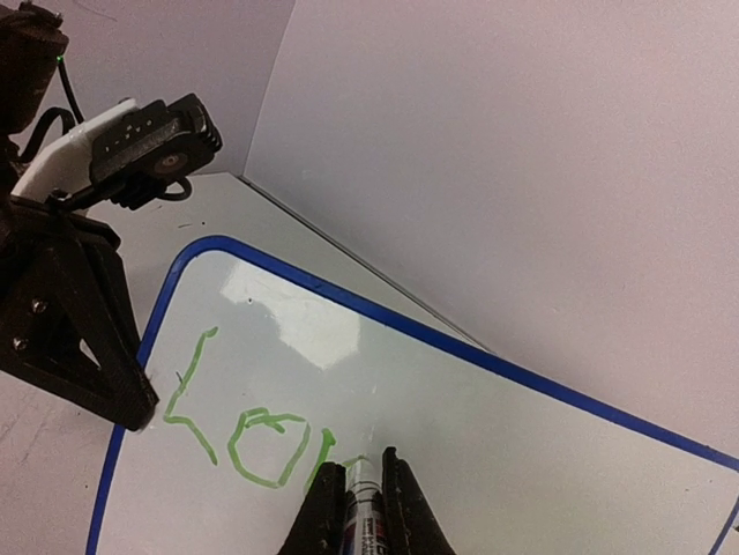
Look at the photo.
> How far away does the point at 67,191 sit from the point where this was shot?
Approx. 0.144 m
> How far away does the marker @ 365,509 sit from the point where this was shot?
Approx. 0.075 m
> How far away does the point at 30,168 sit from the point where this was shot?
Approx. 0.124 m
